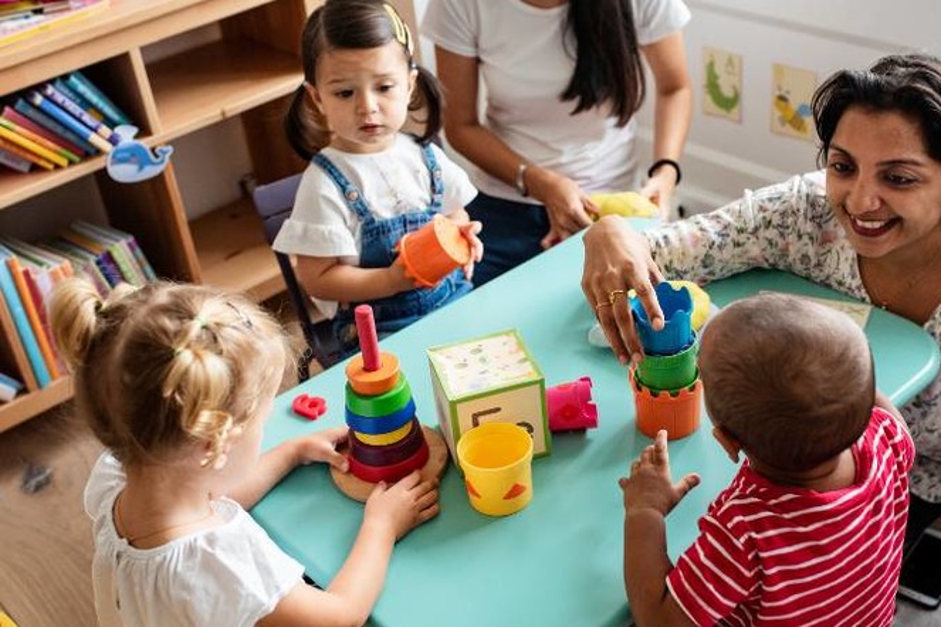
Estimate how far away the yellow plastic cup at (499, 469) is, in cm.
128.6
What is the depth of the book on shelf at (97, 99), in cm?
244.7
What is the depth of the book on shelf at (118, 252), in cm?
269.3
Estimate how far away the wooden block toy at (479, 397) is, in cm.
133.8
